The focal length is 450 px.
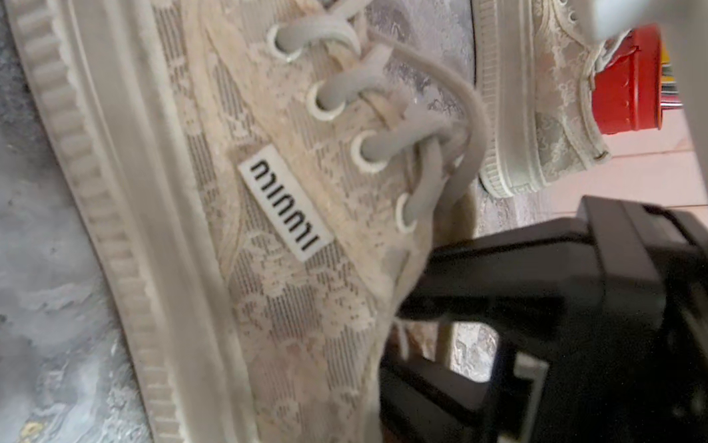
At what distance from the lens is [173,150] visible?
3.81 inches

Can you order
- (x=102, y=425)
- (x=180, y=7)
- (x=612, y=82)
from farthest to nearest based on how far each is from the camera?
(x=612, y=82) → (x=102, y=425) → (x=180, y=7)

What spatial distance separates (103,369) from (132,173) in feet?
0.184

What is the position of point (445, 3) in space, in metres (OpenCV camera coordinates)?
(0.060, -0.138, 0.325)

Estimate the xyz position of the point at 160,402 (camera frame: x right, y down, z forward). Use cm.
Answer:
(-5.6, 4.9, 12.1)

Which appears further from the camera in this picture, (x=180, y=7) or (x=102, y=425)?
(x=102, y=425)

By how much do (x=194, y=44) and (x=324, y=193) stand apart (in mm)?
41

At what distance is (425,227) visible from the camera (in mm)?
106

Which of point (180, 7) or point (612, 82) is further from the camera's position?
point (612, 82)

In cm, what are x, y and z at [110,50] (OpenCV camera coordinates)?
(-5.3, -3.4, 9.5)

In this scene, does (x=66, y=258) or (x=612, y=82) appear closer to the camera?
(x=66, y=258)

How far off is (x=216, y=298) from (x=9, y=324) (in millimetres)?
52

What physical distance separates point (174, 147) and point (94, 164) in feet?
0.080

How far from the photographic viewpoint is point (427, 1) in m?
0.302

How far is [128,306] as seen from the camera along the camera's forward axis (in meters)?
0.116

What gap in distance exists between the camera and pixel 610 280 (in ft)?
0.285

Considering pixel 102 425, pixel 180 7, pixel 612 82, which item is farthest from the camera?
pixel 612 82

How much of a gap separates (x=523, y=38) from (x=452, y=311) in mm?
298

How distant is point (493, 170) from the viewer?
0.371m

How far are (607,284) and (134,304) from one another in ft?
0.360

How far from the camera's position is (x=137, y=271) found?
11.1 cm

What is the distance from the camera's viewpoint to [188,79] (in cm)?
9.7

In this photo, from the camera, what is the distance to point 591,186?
26.64 inches
